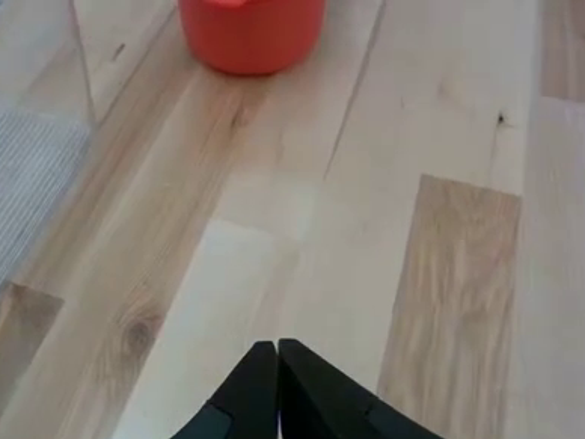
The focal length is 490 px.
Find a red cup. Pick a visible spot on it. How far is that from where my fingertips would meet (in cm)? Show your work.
Where the fingertips would meet: at (274, 362), depth ≈ 11.0 cm
Red cup: at (252, 36), depth ≈ 23.7 cm
Ahead = object depth - fingertip depth = 23.7 - 11.0 = 12.7 cm
Right of the fingertips ≈ 0.1 cm
Down from the fingertips ≈ -13.6 cm
Distance = sqrt(ahead^2 + right^2 + down^2) = sqrt(12.7^2 + 0.1^2 + (-13.6)^2) = 18.6 cm
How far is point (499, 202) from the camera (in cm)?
22.1
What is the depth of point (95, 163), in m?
0.240
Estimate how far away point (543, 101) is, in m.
0.252
